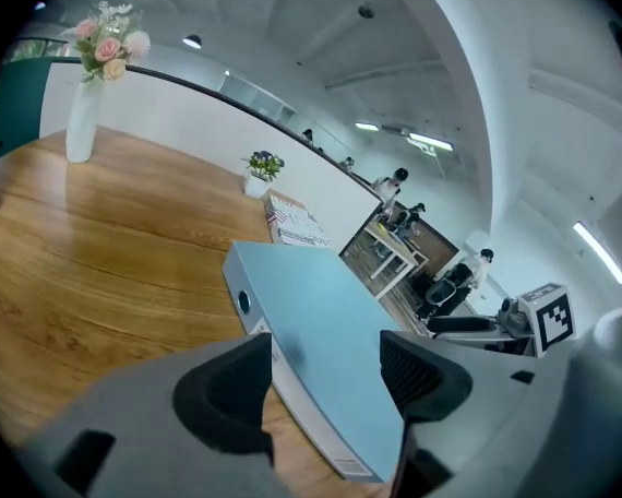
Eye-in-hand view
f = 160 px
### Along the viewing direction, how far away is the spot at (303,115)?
452.7 cm

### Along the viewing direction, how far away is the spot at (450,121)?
219.6 cm

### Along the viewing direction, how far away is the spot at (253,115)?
47.7 cm

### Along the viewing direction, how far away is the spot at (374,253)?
369.4 cm

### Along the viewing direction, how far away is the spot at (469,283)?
186.8 cm

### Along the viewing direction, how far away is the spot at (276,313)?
16.9 cm

